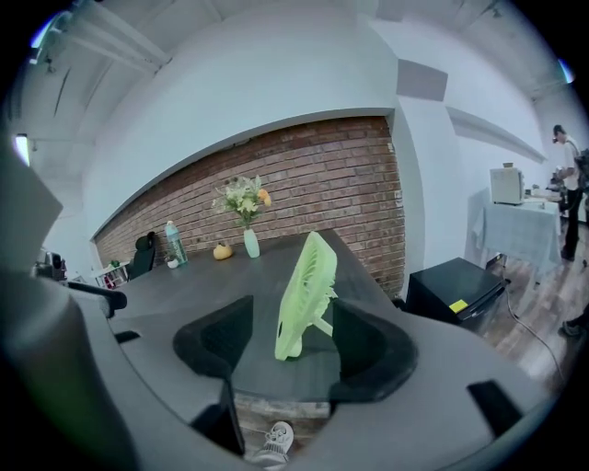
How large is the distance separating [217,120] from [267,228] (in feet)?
2.542

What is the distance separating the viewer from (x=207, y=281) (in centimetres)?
43.9

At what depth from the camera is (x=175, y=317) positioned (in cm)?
24.8

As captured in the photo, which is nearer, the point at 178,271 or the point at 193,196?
the point at 178,271

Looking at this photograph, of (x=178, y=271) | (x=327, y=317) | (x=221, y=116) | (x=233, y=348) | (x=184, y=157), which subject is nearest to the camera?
(x=233, y=348)

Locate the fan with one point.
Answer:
(304, 295)

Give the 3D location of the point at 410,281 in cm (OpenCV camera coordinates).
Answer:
(64.4, 27.6, 59.5)

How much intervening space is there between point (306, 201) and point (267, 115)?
21.95 inches

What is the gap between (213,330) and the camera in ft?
0.165

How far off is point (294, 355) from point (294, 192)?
80.4 cm

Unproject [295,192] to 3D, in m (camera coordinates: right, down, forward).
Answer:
(0.021, -0.240, 0.842)

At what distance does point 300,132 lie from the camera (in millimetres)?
758

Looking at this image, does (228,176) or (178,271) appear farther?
(228,176)

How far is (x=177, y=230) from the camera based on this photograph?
2.382 ft

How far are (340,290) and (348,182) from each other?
2.323ft

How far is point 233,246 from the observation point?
0.941m

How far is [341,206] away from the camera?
0.823 meters

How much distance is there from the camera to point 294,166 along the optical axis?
809 mm
